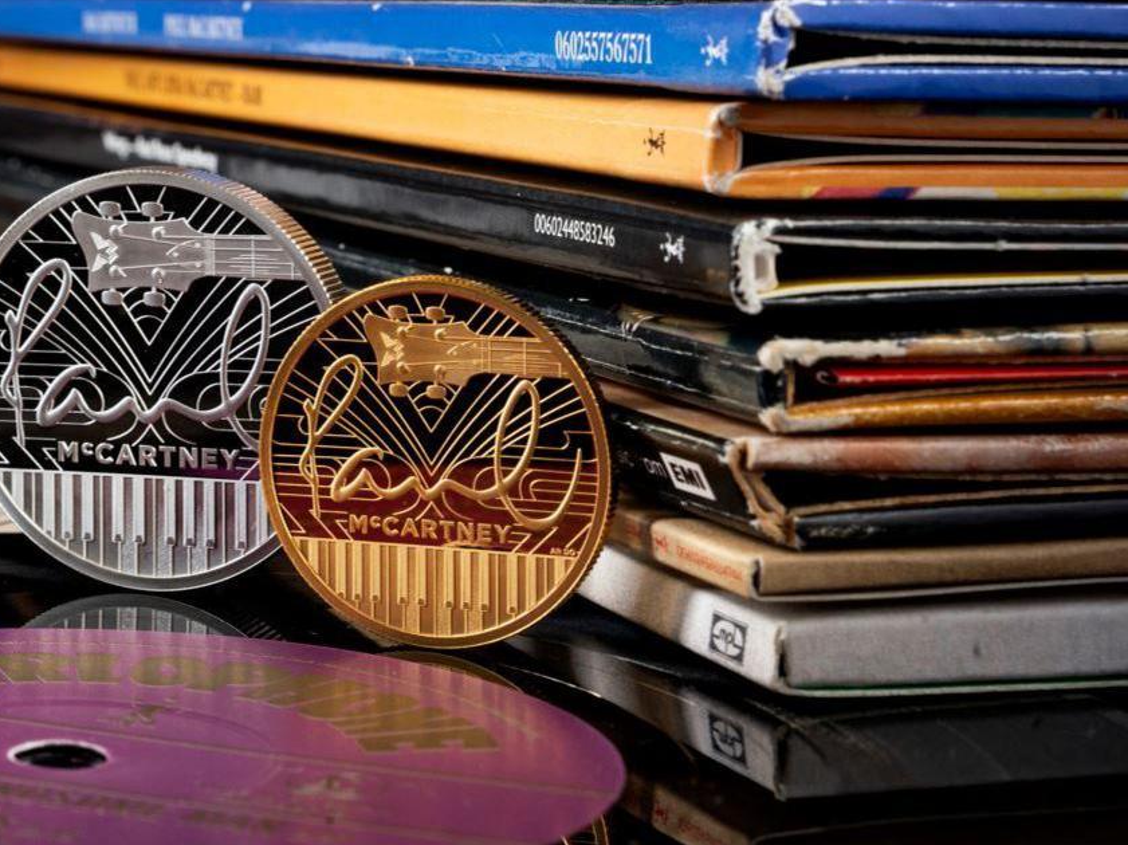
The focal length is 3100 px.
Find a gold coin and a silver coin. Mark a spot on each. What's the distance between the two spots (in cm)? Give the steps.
Gold coin: at (437, 462), depth ~ 28.7 cm
Silver coin: at (137, 369), depth ~ 30.3 cm
Offset in the image plane ~ 2.9 cm
Depth offset = 30.3 - 28.7 = 1.6 cm
Straight-line distance = sqrt(offset in the image plane**2 + depth offset**2) = sqrt(2.9**2 + 1.6**2) = 3.3 cm
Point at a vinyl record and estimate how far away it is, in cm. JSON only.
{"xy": [55, 762], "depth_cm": 24.7}
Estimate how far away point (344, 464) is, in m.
0.289
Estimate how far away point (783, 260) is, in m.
0.269
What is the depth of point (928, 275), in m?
0.274
